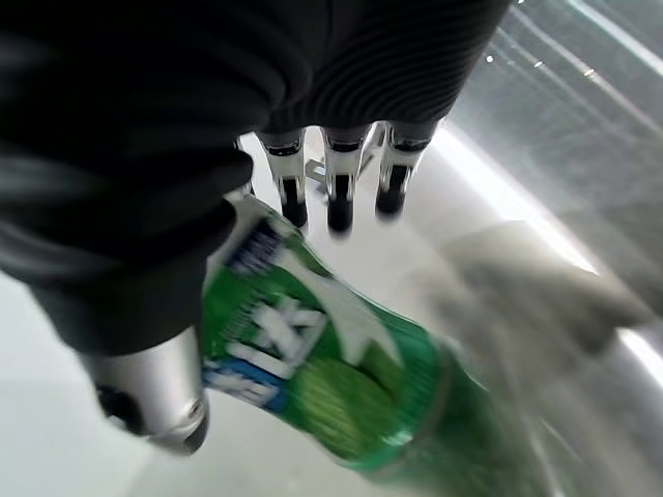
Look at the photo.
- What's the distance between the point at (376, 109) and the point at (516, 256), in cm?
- Roughly 23.0 cm
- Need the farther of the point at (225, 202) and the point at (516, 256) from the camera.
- The point at (516, 256)
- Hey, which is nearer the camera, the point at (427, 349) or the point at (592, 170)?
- The point at (427, 349)
